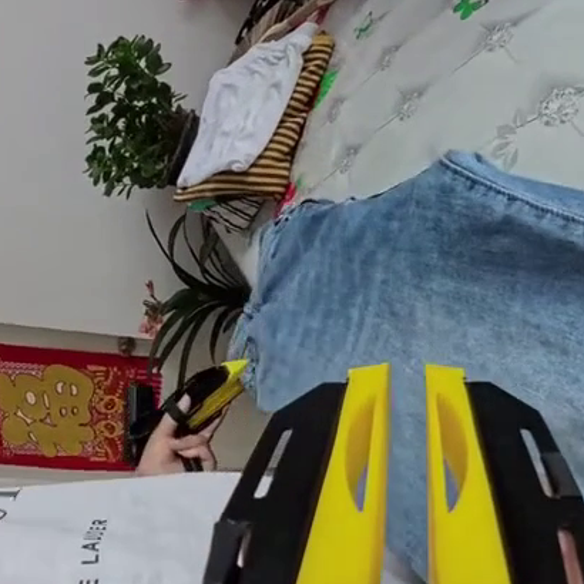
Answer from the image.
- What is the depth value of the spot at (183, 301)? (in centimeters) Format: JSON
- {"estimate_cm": 129.6}
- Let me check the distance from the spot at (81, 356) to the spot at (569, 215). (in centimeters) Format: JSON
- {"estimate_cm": 174.3}
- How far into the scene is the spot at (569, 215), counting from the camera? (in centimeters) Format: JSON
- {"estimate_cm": 13.8}
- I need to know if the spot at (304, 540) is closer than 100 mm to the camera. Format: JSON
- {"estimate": true}
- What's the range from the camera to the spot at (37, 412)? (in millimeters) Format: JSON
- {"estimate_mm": 1542}
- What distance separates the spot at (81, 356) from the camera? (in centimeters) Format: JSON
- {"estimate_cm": 155.4}
